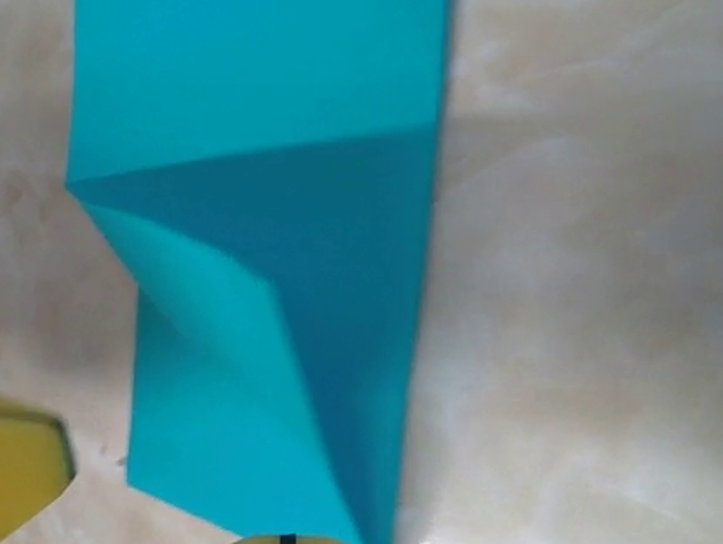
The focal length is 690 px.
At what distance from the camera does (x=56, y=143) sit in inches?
9.15

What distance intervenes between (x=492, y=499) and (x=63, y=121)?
18.4cm

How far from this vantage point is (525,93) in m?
0.150

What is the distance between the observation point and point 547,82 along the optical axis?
5.83 inches

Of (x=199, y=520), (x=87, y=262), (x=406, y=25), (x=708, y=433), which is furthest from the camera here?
(x=87, y=262)

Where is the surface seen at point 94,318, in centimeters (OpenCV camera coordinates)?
(-9.0, 1.5, 22.3)

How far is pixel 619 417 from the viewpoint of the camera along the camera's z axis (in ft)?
0.462

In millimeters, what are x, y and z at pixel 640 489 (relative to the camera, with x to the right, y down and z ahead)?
(55, 43, 139)

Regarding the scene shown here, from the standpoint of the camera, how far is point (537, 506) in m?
0.149

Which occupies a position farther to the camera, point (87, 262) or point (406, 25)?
point (87, 262)

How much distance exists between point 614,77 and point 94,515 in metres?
0.205

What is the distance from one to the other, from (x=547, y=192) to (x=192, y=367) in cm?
11.2

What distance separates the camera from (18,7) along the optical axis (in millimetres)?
243

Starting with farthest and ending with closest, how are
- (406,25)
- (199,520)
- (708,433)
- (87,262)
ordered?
(87,262) > (199,520) > (406,25) > (708,433)

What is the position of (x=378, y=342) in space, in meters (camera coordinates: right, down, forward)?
(0.004, 0.017, 0.165)

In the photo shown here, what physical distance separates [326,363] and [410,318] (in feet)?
0.076

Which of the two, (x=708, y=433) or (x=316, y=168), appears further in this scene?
(x=316, y=168)

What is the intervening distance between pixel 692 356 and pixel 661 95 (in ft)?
0.163

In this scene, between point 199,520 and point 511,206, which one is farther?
point 199,520

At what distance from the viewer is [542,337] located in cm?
14.9

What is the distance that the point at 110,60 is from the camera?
216 mm

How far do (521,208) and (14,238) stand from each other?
19.0 cm

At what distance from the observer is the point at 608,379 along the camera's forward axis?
142 mm
